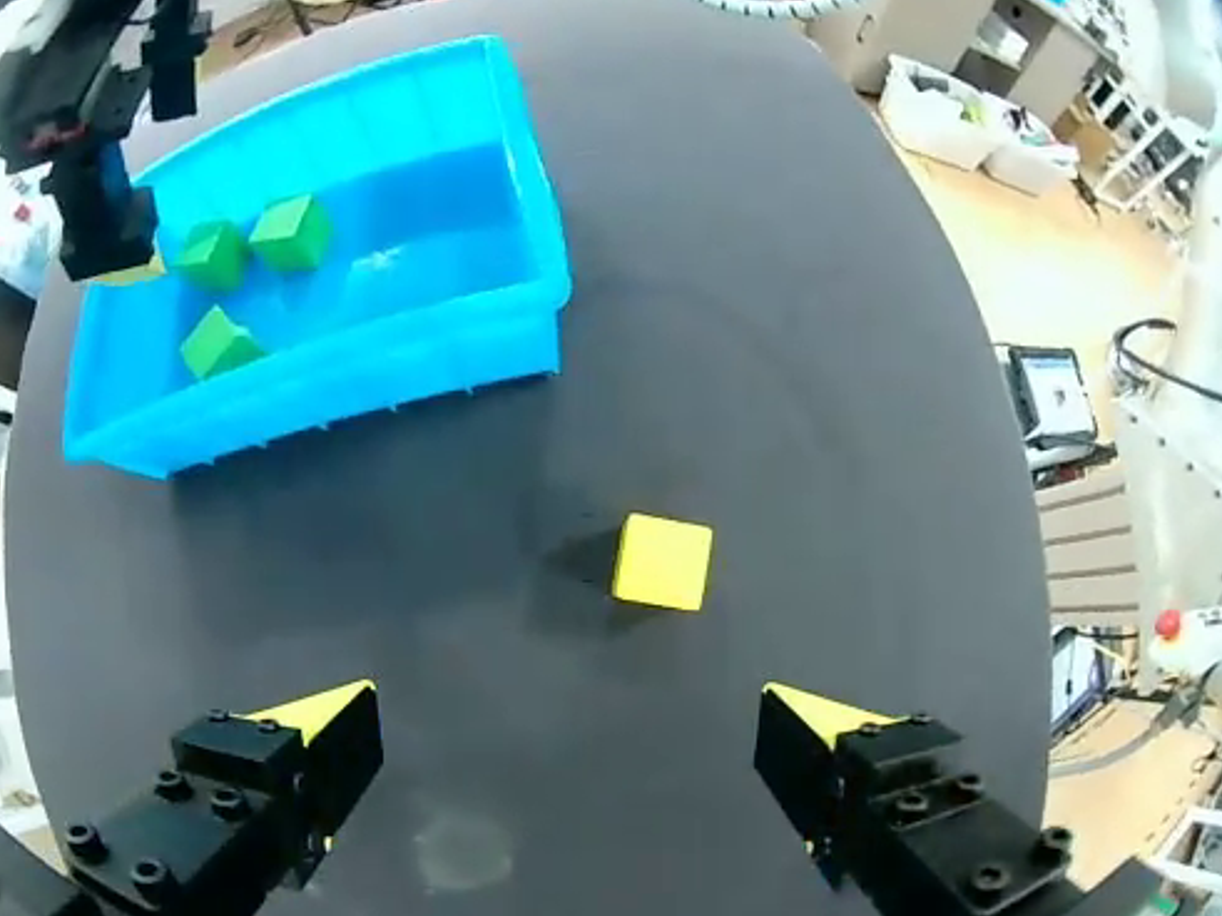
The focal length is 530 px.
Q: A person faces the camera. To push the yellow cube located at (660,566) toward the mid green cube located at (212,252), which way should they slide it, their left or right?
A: right
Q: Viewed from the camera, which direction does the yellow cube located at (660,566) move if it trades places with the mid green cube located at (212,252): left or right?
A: left
